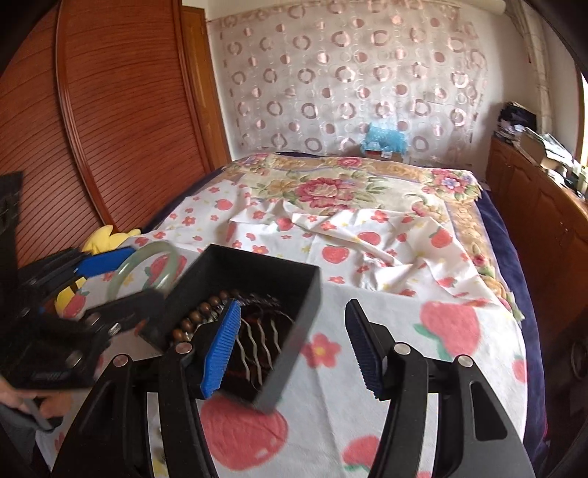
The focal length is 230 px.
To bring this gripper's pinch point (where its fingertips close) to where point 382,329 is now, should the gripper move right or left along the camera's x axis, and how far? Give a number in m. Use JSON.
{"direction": "right", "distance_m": 0.039}

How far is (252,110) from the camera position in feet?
5.94

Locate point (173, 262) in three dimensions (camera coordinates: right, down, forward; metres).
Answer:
(-0.082, 0.010, 0.140)

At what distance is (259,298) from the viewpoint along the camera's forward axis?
0.746 ft

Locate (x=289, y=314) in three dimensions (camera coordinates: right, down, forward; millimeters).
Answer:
(-3, 64, 212)

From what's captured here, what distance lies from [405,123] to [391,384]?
6.441 ft

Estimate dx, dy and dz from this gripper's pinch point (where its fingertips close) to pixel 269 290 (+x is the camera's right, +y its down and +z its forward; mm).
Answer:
(-25, 6, 95)

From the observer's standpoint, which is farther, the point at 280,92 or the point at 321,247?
the point at 280,92

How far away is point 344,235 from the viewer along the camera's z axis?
0.70m

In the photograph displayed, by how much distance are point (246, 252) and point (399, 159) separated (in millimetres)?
1683

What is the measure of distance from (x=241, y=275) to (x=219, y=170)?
1166mm

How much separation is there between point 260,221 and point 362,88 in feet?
4.79

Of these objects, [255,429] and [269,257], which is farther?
[269,257]

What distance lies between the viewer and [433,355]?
0.541 ft

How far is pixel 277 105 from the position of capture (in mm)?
1715

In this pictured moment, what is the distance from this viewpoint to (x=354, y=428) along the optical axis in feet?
0.43

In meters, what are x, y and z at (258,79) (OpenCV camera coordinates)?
(-0.300, -1.488, 1.583)

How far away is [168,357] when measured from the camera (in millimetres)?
68

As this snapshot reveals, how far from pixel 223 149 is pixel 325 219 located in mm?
1788

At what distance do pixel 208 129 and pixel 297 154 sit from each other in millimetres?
575

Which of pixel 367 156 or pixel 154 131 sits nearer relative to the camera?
pixel 154 131

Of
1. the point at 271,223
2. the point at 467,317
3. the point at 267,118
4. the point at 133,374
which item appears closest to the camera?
the point at 133,374

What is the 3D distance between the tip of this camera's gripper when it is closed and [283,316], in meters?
0.09

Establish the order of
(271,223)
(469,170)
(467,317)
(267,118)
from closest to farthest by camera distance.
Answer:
(467,317)
(271,223)
(469,170)
(267,118)

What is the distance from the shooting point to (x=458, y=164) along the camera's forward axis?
4.703 feet

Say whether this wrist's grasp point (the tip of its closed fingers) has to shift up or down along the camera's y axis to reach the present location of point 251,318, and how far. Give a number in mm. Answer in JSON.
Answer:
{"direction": "down", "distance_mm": 33}

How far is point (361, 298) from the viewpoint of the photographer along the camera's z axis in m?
0.23
